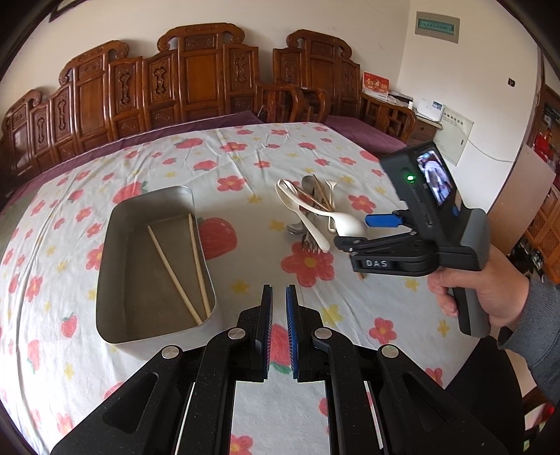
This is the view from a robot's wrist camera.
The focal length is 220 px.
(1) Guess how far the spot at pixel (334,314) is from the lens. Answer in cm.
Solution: It's 22.1 centimetres away.
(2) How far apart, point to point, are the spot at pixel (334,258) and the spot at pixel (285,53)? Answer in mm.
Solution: Around 1408 millimetres, point to point.
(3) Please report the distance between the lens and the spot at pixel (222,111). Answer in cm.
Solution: About 108.6 centimetres.
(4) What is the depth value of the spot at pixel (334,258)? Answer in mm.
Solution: About 276 millimetres.
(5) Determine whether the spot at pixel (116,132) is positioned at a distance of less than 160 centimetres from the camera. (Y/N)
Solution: Y
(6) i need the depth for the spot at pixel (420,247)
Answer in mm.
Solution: About 148 millimetres from the camera.
